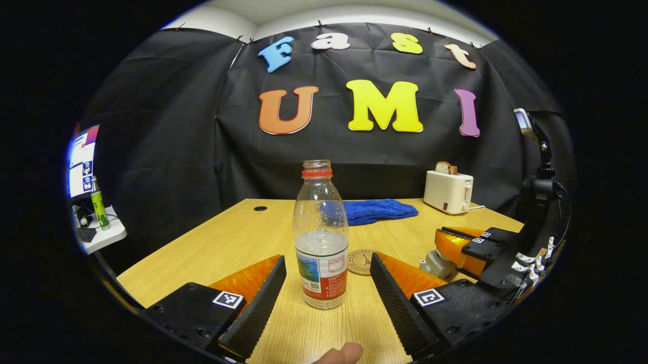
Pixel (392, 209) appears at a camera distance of 515 millimetres.
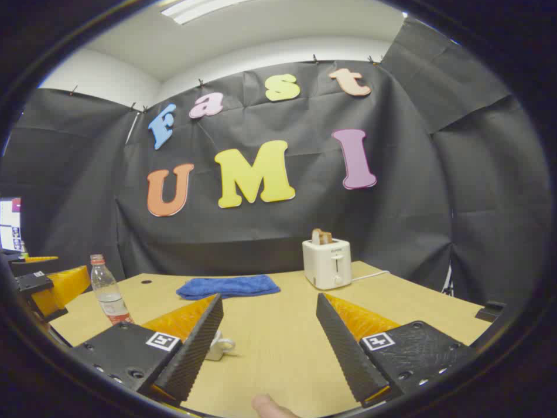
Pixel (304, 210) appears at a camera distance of 695 millimetres.
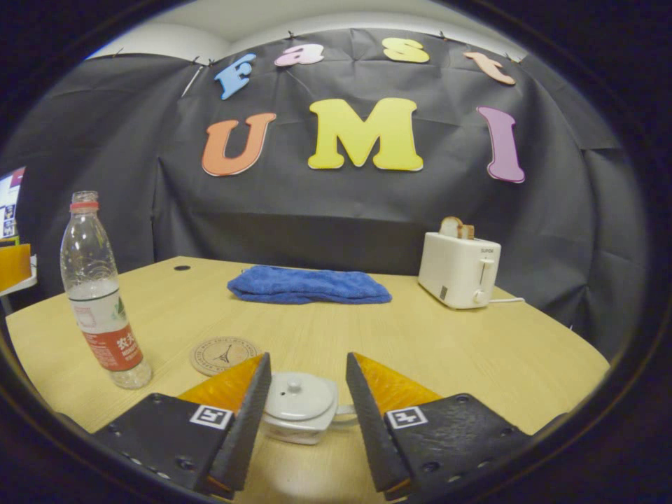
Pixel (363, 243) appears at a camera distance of 714 millimetres.
